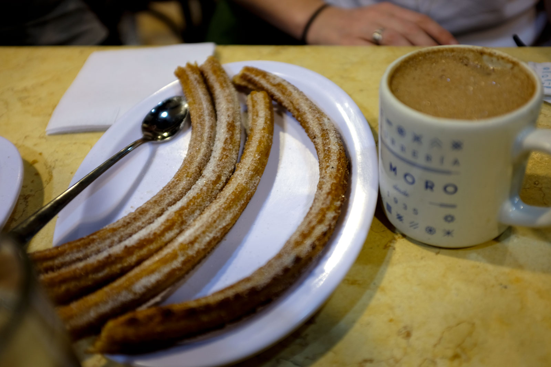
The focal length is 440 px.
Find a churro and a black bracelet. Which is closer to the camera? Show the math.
Churro: at (276, 267), depth ≈ 21.0 cm
Black bracelet: at (311, 21), depth ≈ 41.9 cm
Depths: 21.0 < 41.9
Closer to the camera: churro
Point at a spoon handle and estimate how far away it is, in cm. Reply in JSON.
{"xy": [66, 197], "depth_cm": 24.9}
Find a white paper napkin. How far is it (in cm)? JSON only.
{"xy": [118, 84], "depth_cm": 36.2}
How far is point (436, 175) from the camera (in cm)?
19.4
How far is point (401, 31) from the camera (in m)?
0.388
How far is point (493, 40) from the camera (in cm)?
39.4
